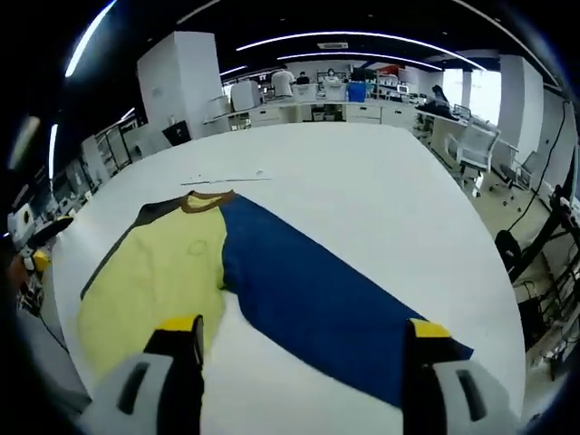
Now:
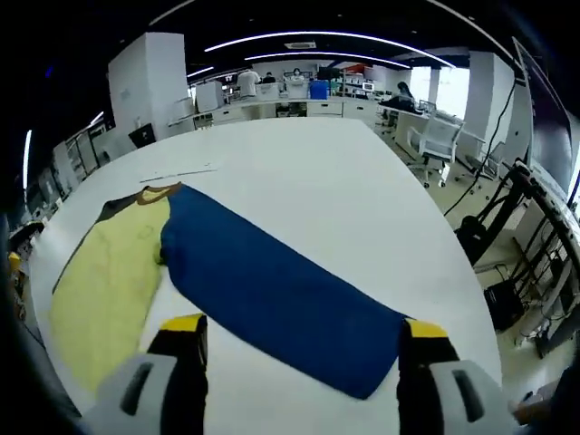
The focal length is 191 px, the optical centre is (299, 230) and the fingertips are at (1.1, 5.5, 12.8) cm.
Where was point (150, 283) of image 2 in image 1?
[214, 311]
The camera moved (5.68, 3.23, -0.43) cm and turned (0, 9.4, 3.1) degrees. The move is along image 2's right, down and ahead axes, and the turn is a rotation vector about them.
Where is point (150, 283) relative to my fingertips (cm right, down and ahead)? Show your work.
In image 1: (214, 311)
Lens distortion: large, but it mostly cancels out here
Without the rotation = (214, 311) rotated by (0, -9.4, -3.1) degrees = (178, 324)
Parallax in y = 324 - 283 = 41 px
Pixels from centre = 324 - 230 = 94 px
Depth = (focal length · move down - pixels from centre · move ahead) / parallax = (191 · 3.23 - 94 · (-0.43)) / 41 = (616.93 - (-40.42)) / 41 = 657.35 / 41 = 16.0 cm
Right of the camera ≈ -16.7 cm
Down from the camera ≈ 5.9 cm
From the fingertips = (right, down, depth) - fingertips = (-16.7, 5.9, 16.0) - (1.1, 5.5, 12.8) = (-17.8, 0.4, 3.2) cm
Between the fingers? no
